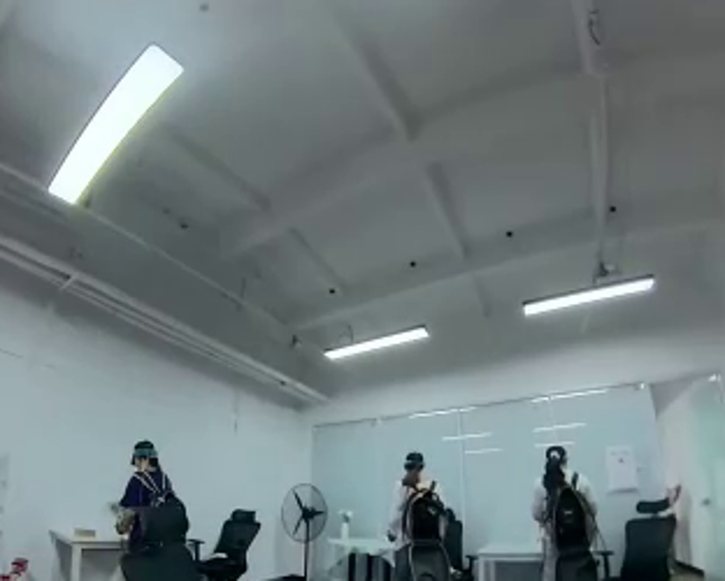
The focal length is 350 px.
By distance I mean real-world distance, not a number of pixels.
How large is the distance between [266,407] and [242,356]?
1.329 meters

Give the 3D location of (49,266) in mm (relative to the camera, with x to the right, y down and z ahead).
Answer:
(-2539, -400, 2330)

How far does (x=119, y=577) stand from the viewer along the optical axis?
2.050 m

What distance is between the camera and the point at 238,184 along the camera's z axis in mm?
3424

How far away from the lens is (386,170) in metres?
3.229

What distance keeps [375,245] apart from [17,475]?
4.351 m

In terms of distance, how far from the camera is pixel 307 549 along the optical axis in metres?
3.945

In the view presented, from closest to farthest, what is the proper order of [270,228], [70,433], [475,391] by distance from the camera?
1. [70,433]
2. [270,228]
3. [475,391]

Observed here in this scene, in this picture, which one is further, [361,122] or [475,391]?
[475,391]

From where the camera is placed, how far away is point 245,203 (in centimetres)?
365.5

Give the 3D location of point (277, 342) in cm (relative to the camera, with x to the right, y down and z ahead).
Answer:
(-131.7, 78.5, 539.1)

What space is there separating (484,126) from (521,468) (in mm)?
3598

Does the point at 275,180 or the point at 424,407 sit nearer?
the point at 275,180

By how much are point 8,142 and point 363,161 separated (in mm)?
3217

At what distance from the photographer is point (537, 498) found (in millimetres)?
2492

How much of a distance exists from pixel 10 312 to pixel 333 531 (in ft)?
16.078

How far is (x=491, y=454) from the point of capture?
4.036 metres

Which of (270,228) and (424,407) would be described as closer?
(270,228)

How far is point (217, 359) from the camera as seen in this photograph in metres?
4.020

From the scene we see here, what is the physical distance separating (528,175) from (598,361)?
237.7 cm

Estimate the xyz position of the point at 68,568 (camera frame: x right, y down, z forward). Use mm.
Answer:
(-2535, 2241, 1696)

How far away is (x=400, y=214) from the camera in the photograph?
12.962 ft

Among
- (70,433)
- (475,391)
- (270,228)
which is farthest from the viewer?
(475,391)
